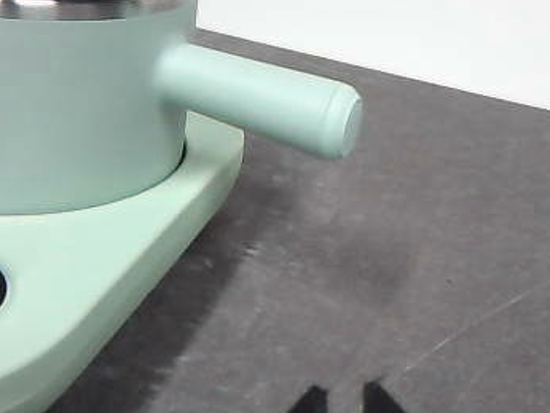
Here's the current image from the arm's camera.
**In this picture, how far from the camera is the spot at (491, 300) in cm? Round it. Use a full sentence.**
Relative to the camera, the spot at (491, 300) sits at a depth of 39 cm.

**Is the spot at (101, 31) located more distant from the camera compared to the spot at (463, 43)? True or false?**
False.

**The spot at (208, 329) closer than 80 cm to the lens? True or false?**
True.

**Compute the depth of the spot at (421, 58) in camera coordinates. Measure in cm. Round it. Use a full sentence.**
The distance from the camera to the spot at (421, 58) comes out to 71 cm.

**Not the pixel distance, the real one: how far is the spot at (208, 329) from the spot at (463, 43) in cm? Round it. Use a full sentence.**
Taking depth into account, the spot at (208, 329) and the spot at (463, 43) are 47 cm apart.

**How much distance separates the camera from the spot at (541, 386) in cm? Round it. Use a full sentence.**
The distance from the camera to the spot at (541, 386) is 33 cm.

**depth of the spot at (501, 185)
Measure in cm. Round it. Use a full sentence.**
From the viewpoint of this photo, the spot at (501, 185) is 52 cm away.

